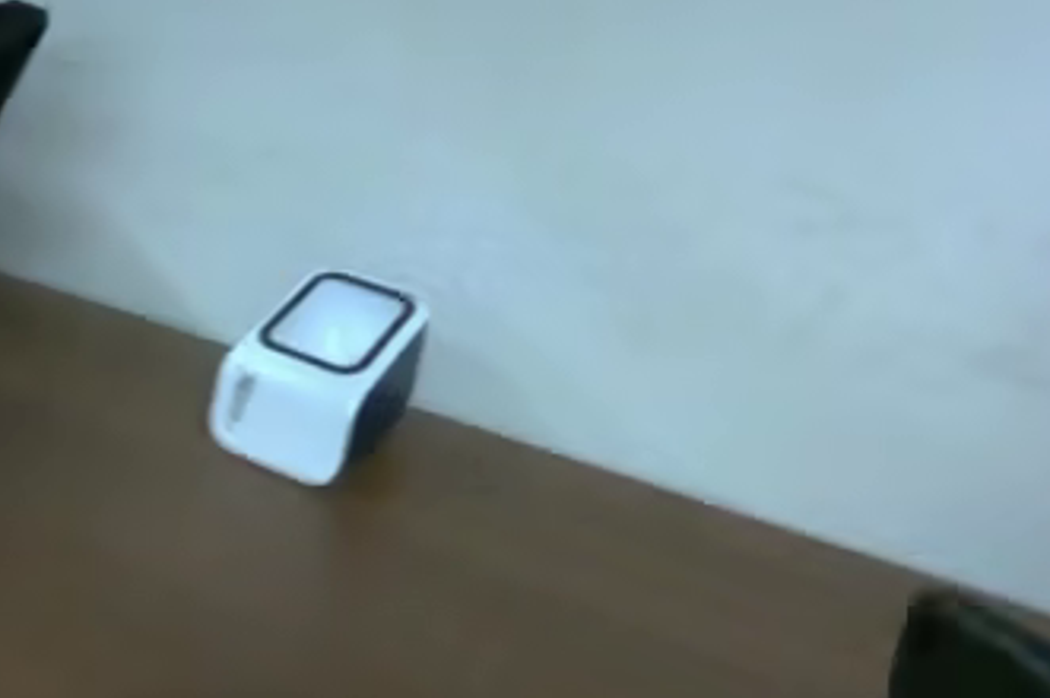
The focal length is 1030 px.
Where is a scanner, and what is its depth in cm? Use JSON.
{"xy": [315, 379], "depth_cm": 58.4}
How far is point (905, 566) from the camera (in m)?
0.614
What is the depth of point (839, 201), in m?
0.582
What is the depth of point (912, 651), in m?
0.093
